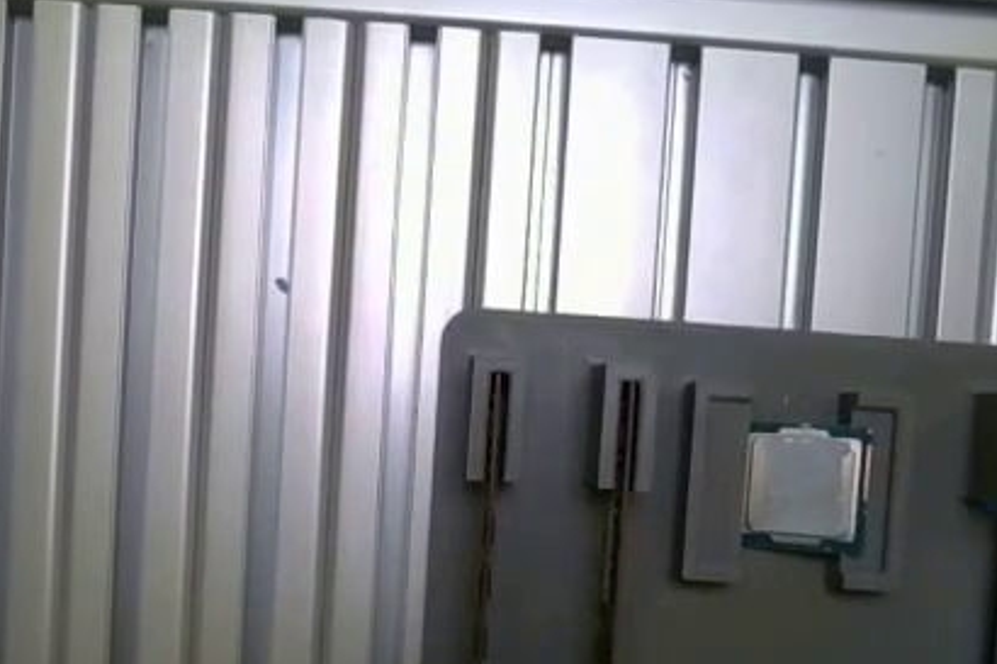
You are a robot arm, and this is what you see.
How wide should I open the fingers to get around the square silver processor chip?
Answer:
about 0.032 m
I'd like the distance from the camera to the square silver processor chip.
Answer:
about 0.276 m
